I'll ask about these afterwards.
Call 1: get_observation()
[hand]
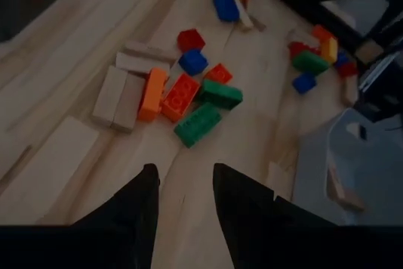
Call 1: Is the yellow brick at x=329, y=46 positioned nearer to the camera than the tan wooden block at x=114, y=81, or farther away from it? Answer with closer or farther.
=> Farther.
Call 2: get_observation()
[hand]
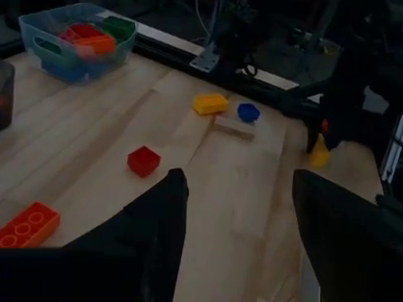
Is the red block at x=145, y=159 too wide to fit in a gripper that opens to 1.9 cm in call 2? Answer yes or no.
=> Yes.
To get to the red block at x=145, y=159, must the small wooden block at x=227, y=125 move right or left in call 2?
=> Left.
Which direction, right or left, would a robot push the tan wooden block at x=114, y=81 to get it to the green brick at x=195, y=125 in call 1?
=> Right.
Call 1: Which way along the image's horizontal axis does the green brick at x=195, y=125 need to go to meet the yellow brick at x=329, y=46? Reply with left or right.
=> Right.
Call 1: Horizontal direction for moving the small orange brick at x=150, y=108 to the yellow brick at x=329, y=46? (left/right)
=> Right.
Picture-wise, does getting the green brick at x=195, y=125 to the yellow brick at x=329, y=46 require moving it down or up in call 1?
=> Up.
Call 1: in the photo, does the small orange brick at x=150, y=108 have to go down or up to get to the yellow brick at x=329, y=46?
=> Up.
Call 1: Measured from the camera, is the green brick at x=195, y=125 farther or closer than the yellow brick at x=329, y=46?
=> Closer.
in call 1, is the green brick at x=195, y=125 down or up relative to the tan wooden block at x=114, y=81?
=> Down.
